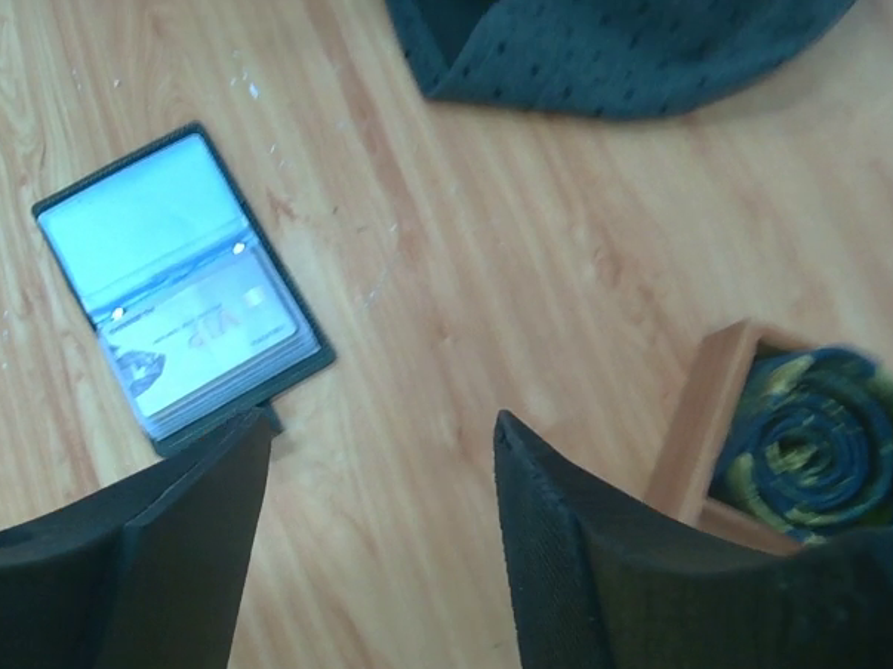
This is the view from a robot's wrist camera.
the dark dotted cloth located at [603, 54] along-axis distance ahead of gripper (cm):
28.4
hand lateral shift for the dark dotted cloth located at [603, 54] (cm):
right 12.3
